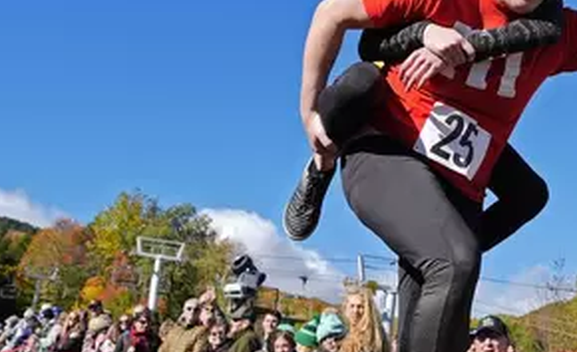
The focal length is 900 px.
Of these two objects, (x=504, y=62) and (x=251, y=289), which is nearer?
(x=504, y=62)

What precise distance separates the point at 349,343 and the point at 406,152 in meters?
3.98

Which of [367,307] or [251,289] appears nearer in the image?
[367,307]

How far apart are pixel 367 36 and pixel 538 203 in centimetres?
87

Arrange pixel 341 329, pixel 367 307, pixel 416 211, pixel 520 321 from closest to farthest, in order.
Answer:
pixel 416 211, pixel 367 307, pixel 341 329, pixel 520 321

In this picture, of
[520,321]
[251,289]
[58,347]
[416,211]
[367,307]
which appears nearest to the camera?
[416,211]

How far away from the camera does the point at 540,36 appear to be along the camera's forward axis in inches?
104

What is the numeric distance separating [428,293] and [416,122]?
53 cm

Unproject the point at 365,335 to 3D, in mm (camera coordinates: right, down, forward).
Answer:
(562, 1165, 6506)

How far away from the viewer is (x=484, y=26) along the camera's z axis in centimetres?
272

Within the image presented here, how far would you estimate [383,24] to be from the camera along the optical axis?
8.83 feet

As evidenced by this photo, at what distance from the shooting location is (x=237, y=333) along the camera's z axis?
1011 centimetres

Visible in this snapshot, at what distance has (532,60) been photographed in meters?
2.77

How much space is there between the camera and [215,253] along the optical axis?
78.5 m

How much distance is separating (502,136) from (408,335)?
27.3 inches

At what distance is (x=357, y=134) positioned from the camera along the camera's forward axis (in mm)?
2850

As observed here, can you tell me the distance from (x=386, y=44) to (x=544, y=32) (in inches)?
18.3

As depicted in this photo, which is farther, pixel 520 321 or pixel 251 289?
pixel 520 321

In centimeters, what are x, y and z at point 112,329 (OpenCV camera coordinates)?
(-293, 255, 1495)

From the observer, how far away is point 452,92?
8.86 feet

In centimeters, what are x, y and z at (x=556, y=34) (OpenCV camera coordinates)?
(81, -42, 270)

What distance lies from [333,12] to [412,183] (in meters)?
0.56

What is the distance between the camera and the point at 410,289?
9.77 feet
